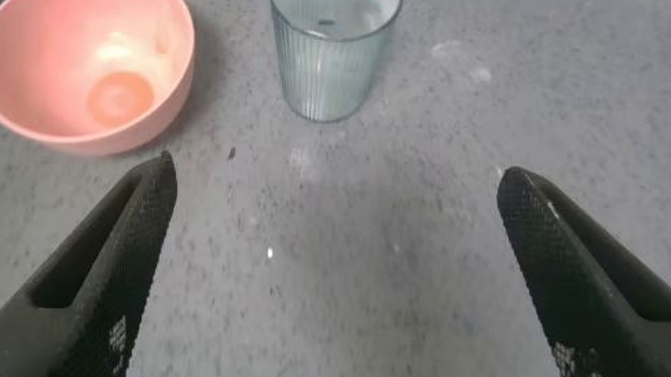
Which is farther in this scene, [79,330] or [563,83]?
[563,83]

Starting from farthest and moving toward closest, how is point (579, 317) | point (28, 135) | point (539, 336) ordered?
point (539, 336), point (28, 135), point (579, 317)

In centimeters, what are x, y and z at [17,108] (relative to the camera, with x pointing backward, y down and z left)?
(-29.0, -5.6, 21.9)

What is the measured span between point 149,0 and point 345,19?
0.15m

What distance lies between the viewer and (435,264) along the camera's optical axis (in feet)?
1.08

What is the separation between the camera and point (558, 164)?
14.70 inches

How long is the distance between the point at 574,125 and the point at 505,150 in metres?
0.07

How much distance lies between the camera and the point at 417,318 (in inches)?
12.36

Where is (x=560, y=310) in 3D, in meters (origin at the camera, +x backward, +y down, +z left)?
(-0.097, 0.026, -0.047)

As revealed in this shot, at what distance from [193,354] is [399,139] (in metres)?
0.22

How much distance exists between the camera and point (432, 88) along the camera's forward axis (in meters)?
0.39

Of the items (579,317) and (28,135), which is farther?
(28,135)

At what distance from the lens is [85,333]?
2.73 inches

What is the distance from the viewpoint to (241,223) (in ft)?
1.07

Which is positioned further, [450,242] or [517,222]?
[450,242]

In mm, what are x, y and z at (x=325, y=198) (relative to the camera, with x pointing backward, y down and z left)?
(-342, 8, 8)

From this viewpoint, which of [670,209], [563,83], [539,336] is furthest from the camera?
[563,83]

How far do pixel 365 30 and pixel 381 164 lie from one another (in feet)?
0.35

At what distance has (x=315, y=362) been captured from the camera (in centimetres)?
29.6

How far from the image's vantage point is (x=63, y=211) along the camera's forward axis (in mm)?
318

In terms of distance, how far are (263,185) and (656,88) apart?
13.92 inches

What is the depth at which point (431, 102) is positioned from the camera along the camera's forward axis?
385 mm

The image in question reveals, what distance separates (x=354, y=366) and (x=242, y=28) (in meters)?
0.30
